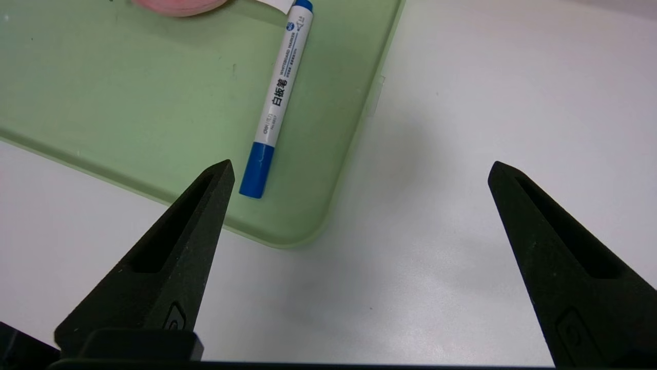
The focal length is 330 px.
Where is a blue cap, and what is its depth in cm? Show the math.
Position in the image: (252, 188)
Endpoints: (249, 196), (264, 144)
Apparent span = sqrt((264 - 249)**2 + (196 - 144)**2) = 54 px
Physical span ~ 3.8 cm
Distance from the camera = focal length * physical span / apparent span = 330 * 3.8 / 54 = 23.2 cm
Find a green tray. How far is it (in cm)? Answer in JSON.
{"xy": [133, 85], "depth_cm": 26.5}
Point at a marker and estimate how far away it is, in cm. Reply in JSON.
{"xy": [300, 18], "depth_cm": 23.2}
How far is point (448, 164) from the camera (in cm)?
23.1
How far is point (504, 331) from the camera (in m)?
0.22
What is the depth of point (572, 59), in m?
0.23
